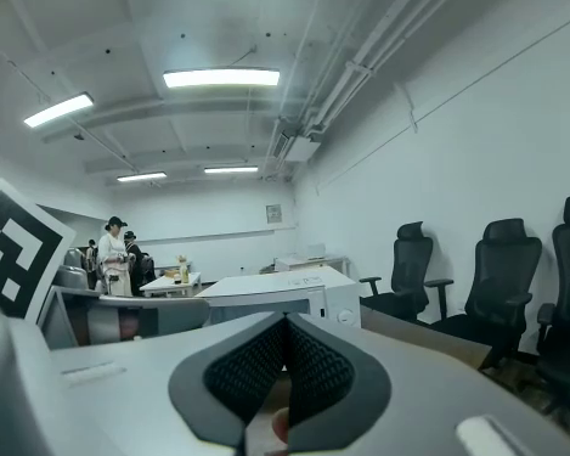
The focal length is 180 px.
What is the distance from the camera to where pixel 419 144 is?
5.041 ft

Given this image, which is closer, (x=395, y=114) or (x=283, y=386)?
(x=283, y=386)

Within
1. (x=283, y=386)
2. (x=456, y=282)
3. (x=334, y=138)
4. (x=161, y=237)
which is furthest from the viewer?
(x=161, y=237)

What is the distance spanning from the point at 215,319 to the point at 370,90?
304.9 cm

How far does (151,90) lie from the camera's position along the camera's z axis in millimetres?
2129

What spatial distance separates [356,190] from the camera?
2.724m

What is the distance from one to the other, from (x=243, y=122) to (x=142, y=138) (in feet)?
7.407

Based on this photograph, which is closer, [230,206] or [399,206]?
[399,206]

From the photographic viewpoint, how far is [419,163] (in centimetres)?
158.2

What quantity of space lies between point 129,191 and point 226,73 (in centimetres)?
543.3

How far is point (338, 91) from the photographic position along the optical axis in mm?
1857

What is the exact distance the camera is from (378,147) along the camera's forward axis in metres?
2.139

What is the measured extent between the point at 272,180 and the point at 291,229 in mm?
1676

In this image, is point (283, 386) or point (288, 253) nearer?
point (283, 386)

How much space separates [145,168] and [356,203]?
16.553 ft

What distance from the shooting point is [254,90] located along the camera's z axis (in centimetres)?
252.5

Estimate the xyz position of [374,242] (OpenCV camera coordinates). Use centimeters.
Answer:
(125.2, 20.5, 240.7)

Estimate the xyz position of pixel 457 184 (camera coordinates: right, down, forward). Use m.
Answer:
(1.494, -0.377, 1.219)

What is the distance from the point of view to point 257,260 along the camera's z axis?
5561mm

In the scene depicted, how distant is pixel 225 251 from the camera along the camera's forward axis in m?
5.392

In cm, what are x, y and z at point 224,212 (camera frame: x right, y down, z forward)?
(-184.8, -47.9, 544.5)

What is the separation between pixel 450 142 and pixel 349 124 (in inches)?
70.32

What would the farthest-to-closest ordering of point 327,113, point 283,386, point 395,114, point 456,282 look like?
point 327,113, point 395,114, point 456,282, point 283,386
